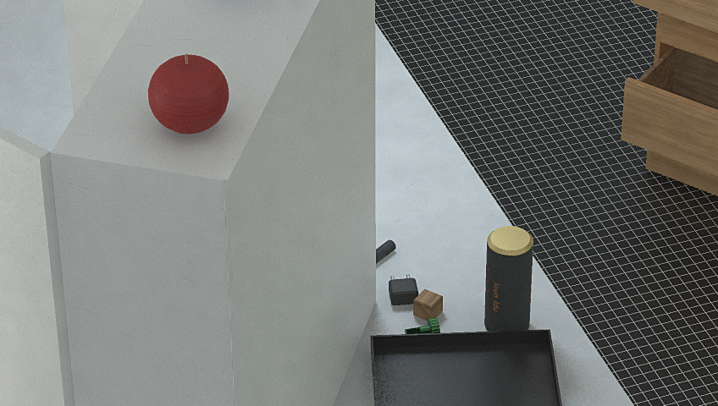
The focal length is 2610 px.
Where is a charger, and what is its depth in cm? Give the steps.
Pixel: (402, 290)
Opposite edges: (388, 290), (416, 288)
Span in the image = √((416 - 388)² + (290 - 288)²) = 28 px
True span ≈ 3.3 cm
Depth = focal length · true span / span in the image = 2610 · 3.3 / 28 = 307.6 cm
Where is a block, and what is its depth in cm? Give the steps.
Pixel: (428, 304)
Opposite edges: (413, 304), (442, 304)
Span in the image = 442 - 413 = 29 px
True span ≈ 3.4 cm
Depth = focal length · true span / span in the image = 2610 · 3.4 / 29 = 306.0 cm
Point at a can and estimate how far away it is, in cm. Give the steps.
Pixel: (508, 279)
Opposite edges: (506, 330), (510, 226)
Span in the image = √((510 - 506)² + (330 - 226)²) = 104 px
True span ≈ 12.6 cm
Depth = focal length · true span / span in the image = 2610 · 12.6 / 104 = 316.2 cm
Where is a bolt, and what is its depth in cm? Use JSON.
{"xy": [425, 329], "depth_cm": 304.4}
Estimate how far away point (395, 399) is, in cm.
296.7
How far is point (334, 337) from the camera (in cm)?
291.4
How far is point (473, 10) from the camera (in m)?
5.259
